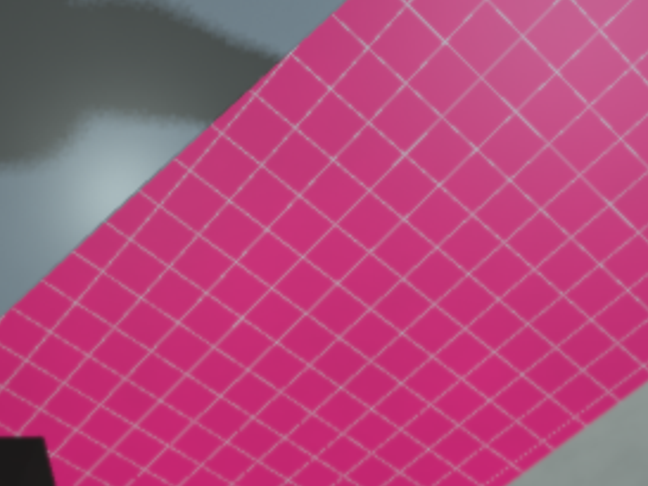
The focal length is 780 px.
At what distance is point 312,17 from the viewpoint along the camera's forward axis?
178 millimetres

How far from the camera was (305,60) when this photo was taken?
0.263m

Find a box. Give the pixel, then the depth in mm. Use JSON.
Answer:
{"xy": [60, 22], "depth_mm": 173}

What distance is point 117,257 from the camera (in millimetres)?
290

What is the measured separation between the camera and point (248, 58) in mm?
181

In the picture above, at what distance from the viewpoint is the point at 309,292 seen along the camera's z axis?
30.4 cm

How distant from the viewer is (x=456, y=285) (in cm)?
30.8
